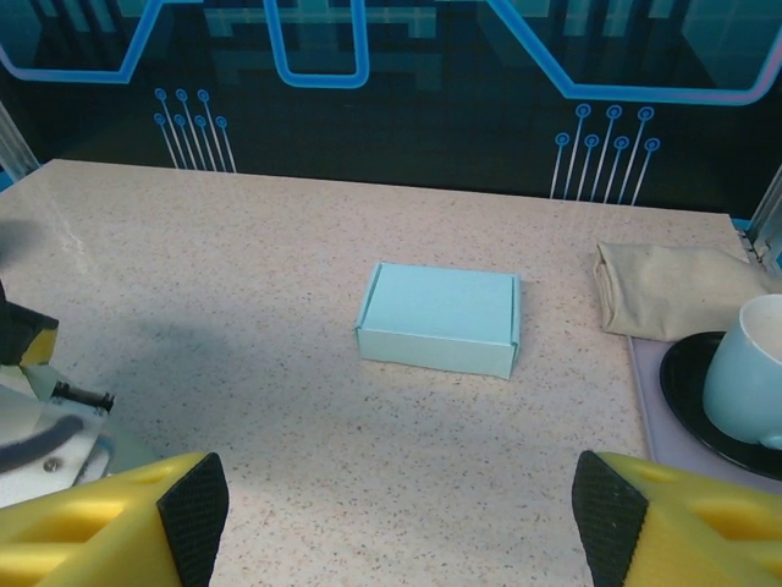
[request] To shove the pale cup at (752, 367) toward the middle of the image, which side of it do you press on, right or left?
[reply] right
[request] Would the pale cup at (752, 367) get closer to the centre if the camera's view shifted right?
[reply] yes
